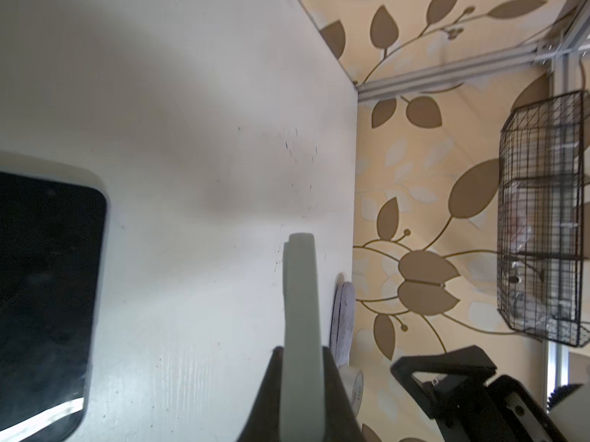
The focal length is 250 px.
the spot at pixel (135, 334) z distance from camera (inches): 7.7
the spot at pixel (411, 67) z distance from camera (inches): 23.1
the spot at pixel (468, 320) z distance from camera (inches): 22.1
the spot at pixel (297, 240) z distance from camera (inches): 3.8
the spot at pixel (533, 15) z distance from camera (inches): 16.7
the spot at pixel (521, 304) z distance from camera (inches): 15.6
